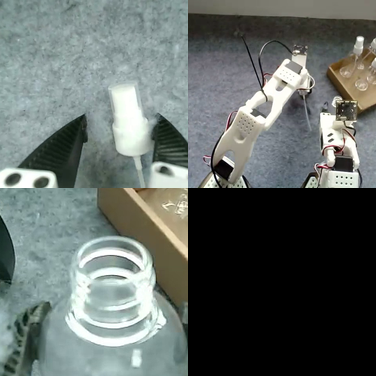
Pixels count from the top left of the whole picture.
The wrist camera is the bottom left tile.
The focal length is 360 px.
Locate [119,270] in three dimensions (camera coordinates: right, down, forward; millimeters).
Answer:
(8, -3, 108)

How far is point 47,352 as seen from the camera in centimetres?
10.8

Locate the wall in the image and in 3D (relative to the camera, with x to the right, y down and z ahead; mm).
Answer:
(184, 266), at (46, -8, 188)

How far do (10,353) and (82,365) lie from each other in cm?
1.9

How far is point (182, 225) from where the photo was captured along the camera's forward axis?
25.2 centimetres

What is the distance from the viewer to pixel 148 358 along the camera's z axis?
3.89 inches

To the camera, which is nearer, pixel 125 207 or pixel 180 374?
pixel 180 374

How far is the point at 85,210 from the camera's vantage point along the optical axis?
25.3 cm

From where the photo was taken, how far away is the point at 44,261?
226 mm

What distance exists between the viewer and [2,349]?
98 millimetres

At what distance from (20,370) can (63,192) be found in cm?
18.9

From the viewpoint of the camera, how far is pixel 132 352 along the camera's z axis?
9.9 cm

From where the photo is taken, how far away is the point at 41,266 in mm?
224

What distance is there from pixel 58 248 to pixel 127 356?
0.471 feet

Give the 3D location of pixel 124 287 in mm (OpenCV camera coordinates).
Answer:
(8, 1, 96)
